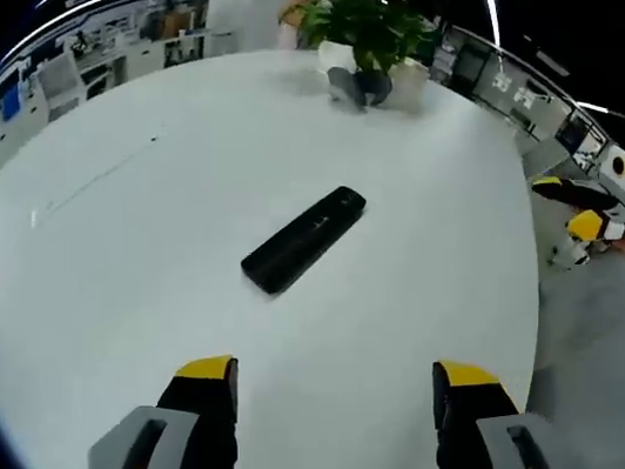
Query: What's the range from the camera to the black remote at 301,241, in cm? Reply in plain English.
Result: Seen from the camera, the black remote at 301,241 lies at a depth of 21.6 cm.
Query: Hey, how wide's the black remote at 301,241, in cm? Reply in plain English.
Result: The true width of the black remote at 301,241 is 4.0 cm.
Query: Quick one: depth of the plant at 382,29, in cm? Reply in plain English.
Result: In this image, the depth of the plant at 382,29 is roughly 40.5 cm.
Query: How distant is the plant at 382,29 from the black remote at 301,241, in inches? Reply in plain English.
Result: The actual distance between the black remote at 301,241 and the plant at 382,29 is close to 20.6 in.
